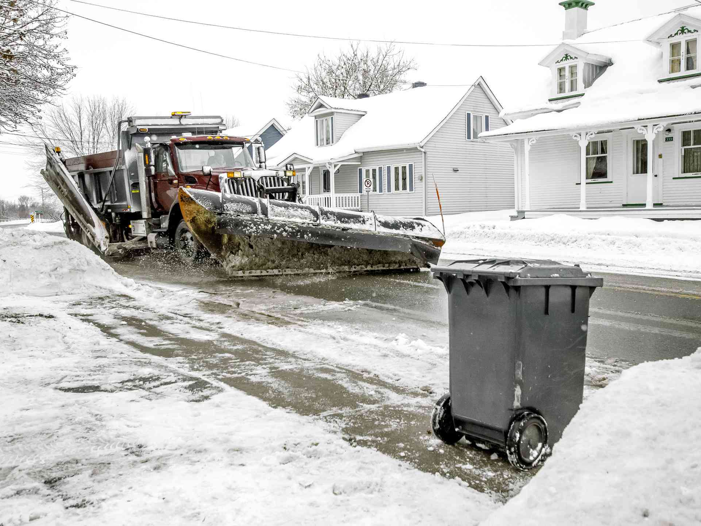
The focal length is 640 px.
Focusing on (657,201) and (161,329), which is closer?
(161,329)

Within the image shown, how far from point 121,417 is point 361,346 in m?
2.42

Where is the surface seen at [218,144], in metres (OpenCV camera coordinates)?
(-2.80, -2.53, 13.58)

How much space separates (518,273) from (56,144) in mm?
63176

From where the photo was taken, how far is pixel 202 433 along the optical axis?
12.6ft

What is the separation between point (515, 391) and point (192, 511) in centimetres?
172

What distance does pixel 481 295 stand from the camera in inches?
139

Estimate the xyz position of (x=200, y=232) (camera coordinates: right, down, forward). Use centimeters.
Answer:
(-244, -50, 1042)

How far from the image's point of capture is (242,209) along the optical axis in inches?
401

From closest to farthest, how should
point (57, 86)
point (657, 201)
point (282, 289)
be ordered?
point (282, 289) < point (57, 86) < point (657, 201)

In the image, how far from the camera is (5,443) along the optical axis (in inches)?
148

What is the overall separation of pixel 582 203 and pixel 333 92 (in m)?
35.5

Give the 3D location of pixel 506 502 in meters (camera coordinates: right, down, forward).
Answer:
(0.73, 1.12, 3.01)

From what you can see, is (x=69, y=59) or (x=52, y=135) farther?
(x=52, y=135)

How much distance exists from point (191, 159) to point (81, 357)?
8129mm

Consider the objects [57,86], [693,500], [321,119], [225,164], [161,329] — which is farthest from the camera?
[321,119]

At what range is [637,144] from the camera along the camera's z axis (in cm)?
2157

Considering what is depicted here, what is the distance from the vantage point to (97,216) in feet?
48.4

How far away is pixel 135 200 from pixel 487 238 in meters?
9.91

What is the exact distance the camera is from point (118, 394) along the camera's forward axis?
4.63 meters

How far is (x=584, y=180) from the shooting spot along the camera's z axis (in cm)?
2159

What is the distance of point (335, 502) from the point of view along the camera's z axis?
9.87 feet

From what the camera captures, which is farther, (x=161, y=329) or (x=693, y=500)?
(x=161, y=329)
